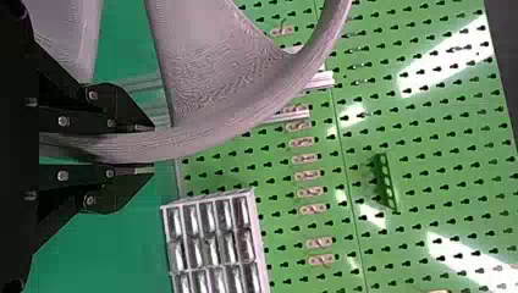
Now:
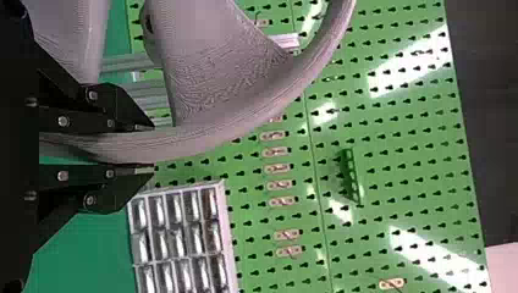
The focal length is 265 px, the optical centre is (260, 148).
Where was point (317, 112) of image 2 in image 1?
[346, 117]
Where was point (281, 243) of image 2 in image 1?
[313, 251]
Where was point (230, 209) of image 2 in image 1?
[261, 217]
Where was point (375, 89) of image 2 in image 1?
[408, 90]
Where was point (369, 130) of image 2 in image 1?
[404, 133]
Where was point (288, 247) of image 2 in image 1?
[321, 255]
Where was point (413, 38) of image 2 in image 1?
[449, 34]
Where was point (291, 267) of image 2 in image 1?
[324, 276]
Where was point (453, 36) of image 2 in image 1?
[494, 30]
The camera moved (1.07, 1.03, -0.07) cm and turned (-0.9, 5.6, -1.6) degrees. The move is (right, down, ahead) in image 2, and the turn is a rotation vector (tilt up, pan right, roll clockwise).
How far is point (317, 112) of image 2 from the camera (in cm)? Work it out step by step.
Same point in image 1: (346, 117)
Lens distortion: small
Corrected for the turn = (346, 117) rotated by (0.9, -5.6, 1.6) degrees = (319, 116)
Shift in y = 116 - 112 = 4 px, too small to triangulate
Estimated depth: about 82.3 cm
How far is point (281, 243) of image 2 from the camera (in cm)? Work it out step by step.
Same point in image 1: (313, 251)
Lens distortion: small
Corrected for the turn = (313, 251) rotated by (0.9, -5.6, 1.6) degrees = (284, 246)
Shift in x = 284 - 281 = 3 px, too small to triangulate
Estimated depth: about 78.0 cm
